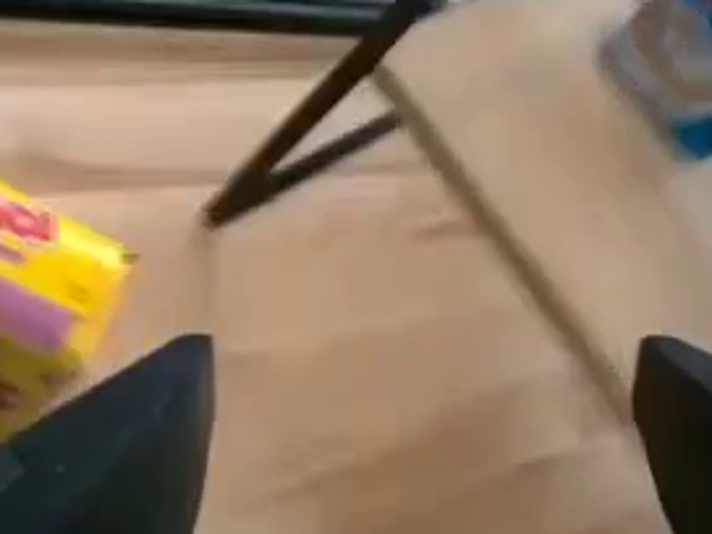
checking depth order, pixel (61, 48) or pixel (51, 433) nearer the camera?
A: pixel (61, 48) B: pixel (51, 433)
B
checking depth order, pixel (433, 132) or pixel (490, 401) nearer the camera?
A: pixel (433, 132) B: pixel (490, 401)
A
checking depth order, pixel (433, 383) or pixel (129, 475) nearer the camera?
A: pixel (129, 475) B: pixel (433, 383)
A
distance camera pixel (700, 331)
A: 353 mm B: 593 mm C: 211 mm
A
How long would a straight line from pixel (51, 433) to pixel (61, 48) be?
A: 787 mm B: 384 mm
B
